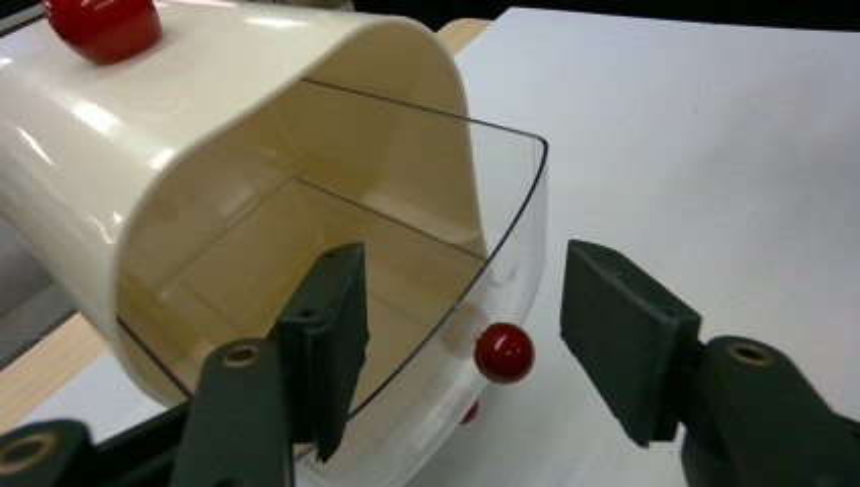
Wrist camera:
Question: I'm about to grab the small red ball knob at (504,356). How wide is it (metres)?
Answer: 0.013 metres

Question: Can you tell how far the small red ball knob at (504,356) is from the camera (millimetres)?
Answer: 97 millimetres

